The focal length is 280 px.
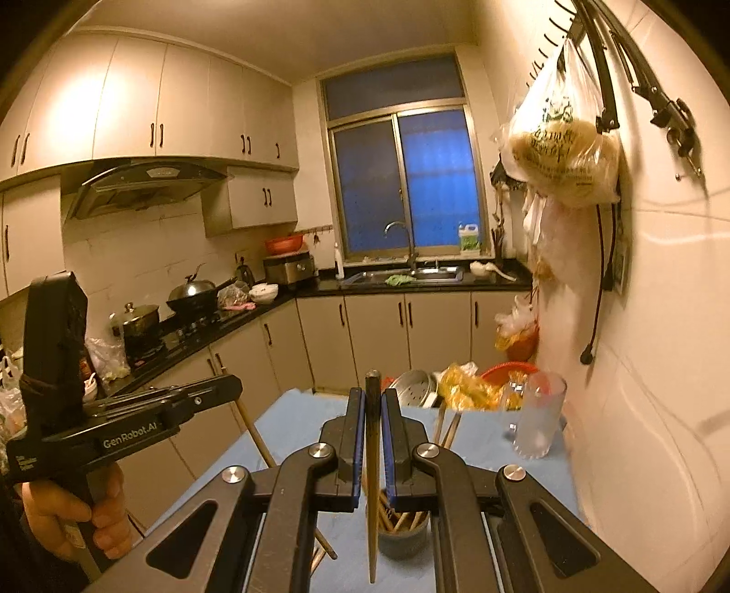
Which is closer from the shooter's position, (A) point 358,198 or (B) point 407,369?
(B) point 407,369

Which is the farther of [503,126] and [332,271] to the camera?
[332,271]

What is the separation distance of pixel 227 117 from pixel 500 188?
5.797ft

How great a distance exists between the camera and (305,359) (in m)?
1.885

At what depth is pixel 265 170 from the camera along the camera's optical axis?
1723mm

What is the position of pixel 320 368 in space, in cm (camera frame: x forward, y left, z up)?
(192.8, 34.0, -32.1)

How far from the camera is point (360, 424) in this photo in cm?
9.5

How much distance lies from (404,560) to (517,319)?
109.1 cm

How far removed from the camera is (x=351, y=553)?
0.303 m

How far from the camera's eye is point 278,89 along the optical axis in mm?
1581

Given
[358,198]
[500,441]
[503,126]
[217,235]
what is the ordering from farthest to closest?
[358,198], [217,235], [503,126], [500,441]

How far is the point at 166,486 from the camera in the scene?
0.808 meters

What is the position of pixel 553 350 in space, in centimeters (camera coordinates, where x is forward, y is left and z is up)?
(89.4, -69.4, -10.5)

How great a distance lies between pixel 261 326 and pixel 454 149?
177.9 cm

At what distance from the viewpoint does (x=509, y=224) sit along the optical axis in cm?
155.2

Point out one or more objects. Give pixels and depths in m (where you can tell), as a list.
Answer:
- white tiled wall [647, 365]
- small grey round cup [404, 543]: 0.268 m
- tall clear glass jar [540, 419]

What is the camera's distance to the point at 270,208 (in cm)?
183.4

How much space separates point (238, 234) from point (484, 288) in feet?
5.759
